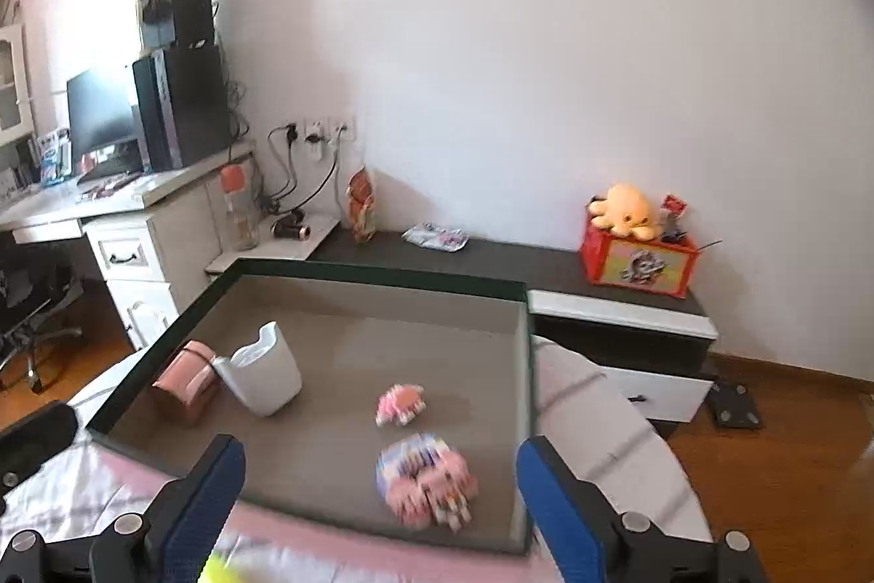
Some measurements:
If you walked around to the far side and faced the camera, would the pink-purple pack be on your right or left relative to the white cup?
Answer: left
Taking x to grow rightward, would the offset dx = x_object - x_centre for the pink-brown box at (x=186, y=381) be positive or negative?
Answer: negative
